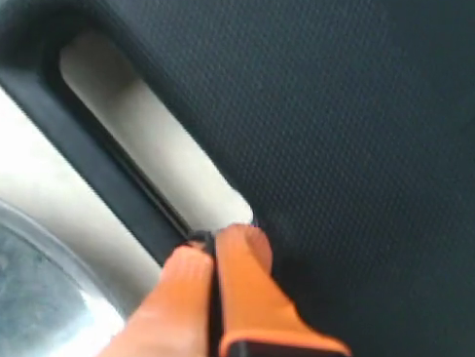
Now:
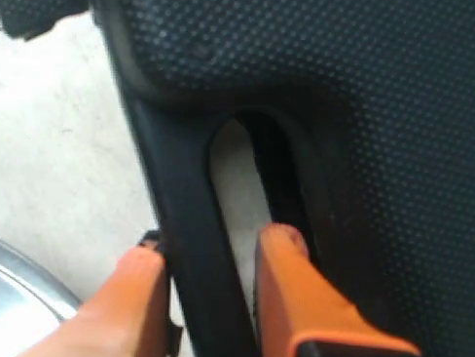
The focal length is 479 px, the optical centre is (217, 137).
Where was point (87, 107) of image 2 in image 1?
out of view
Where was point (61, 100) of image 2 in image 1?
out of view
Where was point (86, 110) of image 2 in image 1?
out of view
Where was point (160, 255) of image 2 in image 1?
on the gripper
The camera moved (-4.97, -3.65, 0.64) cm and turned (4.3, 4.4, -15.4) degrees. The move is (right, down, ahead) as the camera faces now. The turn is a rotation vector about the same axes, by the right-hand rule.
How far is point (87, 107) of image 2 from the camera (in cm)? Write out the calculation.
Same point in image 1: out of view, so can't triangulate
Depth ≈ 18.7 cm
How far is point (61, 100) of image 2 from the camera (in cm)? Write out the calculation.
Same point in image 1: out of view, so can't triangulate
Depth ≈ 18.6 cm
